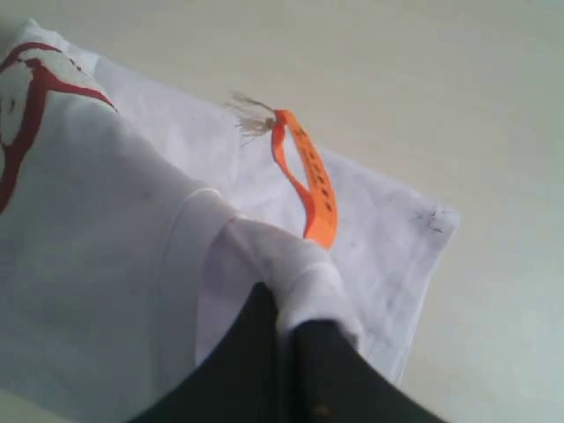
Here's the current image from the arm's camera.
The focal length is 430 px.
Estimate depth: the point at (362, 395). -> 68 mm.
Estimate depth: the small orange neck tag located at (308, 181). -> 334 mm.
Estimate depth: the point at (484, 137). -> 364 mm.
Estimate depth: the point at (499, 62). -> 378 mm.
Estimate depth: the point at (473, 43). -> 377 mm.
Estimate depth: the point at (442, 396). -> 325 mm.
